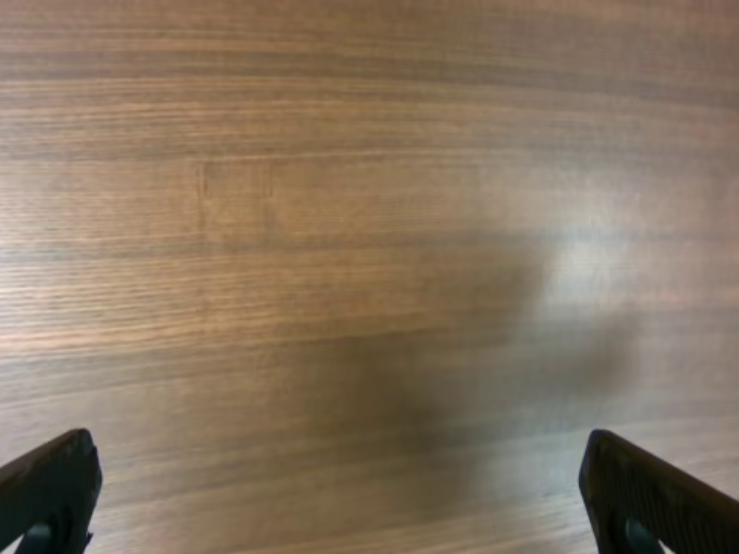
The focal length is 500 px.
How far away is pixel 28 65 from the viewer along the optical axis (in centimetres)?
24.1

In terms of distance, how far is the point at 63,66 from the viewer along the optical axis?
9.67 inches

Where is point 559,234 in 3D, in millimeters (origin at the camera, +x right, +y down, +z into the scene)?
(128, -29, 345)

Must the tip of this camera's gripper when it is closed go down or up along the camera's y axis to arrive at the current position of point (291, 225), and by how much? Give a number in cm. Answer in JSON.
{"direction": "up", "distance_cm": 6.3}

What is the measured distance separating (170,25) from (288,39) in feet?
0.21

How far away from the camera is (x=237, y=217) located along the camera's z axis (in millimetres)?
276

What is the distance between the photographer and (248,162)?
0.909 feet

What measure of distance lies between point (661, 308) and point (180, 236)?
0.34 metres

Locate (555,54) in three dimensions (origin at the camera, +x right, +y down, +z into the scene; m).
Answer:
(0.124, -0.149, 0.339)

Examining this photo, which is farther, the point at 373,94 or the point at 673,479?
the point at 373,94

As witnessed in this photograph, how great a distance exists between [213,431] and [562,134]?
292mm

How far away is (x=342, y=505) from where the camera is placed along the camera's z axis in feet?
0.99

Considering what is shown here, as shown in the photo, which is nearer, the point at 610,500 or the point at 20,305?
the point at 610,500

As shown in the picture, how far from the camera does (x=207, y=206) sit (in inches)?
10.65

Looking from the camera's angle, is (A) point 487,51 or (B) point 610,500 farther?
(A) point 487,51

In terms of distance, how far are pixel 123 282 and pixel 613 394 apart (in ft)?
1.09

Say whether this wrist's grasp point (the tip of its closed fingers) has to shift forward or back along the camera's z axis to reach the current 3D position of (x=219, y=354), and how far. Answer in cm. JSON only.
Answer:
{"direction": "forward", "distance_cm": 18.0}

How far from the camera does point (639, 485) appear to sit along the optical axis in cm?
7.9

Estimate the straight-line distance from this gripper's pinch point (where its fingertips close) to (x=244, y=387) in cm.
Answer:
19.8

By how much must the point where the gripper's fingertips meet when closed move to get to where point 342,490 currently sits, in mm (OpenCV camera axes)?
(-11, 95, 206)

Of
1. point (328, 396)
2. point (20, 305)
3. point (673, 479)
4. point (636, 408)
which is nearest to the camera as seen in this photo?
point (673, 479)

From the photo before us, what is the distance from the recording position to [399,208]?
30.7 cm

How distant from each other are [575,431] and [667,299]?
4.78 inches

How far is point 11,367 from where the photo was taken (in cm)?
24.2

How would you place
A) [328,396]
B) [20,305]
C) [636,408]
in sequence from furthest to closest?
[636,408] → [328,396] → [20,305]

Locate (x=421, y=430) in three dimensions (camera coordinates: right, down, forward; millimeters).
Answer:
(32, 96, 316)
